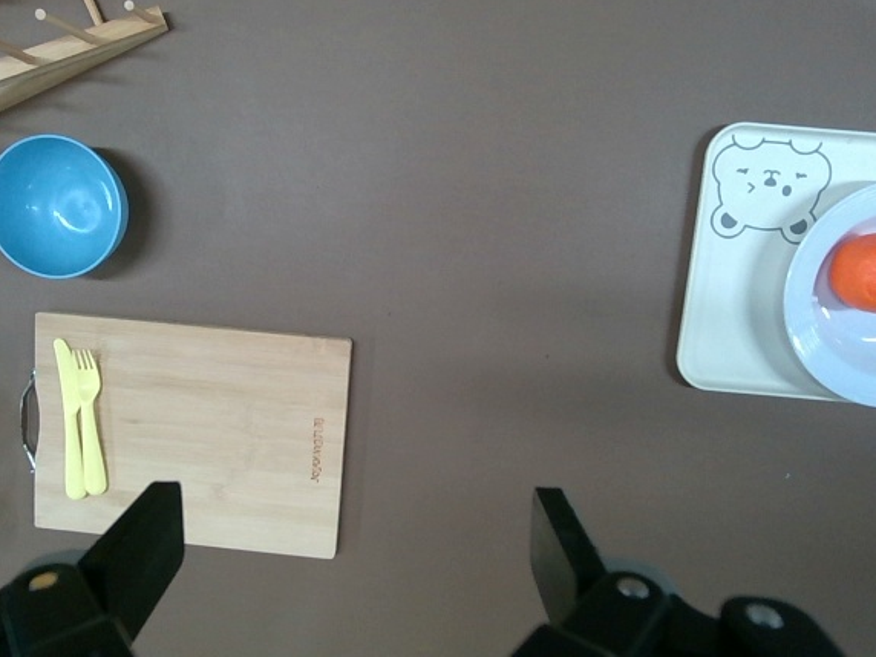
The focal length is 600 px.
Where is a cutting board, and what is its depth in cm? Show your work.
Pixel: (228, 412)
Edge pixels: (40, 422), (344, 449)
Size in the image = sqrt((344 - 40)**2 + (449 - 422)**2) = 305 px
Real size ~ 32.5 cm
Depth = focal length * real size / size in the image = 600 * 32.5 / 305 = 63.9 cm
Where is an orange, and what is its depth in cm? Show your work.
Pixel: (855, 270)
Edge pixels: (854, 238), (854, 307)
Size in the image = 307 - 238 = 69 px
Real size ~ 6.5 cm
Depth = focal length * real size / size in the image = 600 * 6.5 / 69 = 56.5 cm
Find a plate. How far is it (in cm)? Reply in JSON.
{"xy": [835, 339], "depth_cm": 59.4}
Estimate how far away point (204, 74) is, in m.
0.589
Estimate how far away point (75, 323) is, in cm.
61.1
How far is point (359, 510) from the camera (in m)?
0.635
